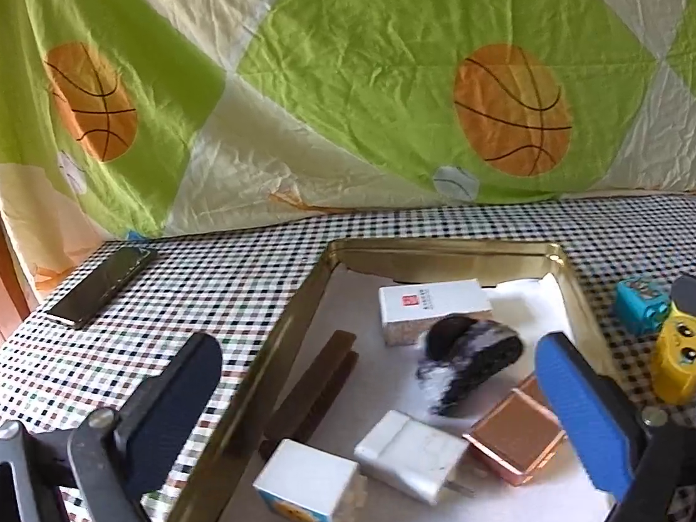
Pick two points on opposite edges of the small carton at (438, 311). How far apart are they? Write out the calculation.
True span: about 7.9 cm
Opposite edges: (381, 317), (490, 306)
Span in pixels = sqrt((490 - 381)^2 + (317 - 306)^2) = 110 px
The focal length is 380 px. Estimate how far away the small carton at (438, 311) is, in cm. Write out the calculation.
Depth = focal length * true span / span in pixels = 380 * 7.9 / 110 = 27.3 cm
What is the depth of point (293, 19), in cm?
35.2
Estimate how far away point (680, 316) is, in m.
0.215
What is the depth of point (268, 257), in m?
0.414
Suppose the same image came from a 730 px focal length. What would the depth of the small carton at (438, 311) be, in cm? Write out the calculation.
Depth = focal length * true span / span in pixels = 730 * 7.9 / 110 = 52.4 cm
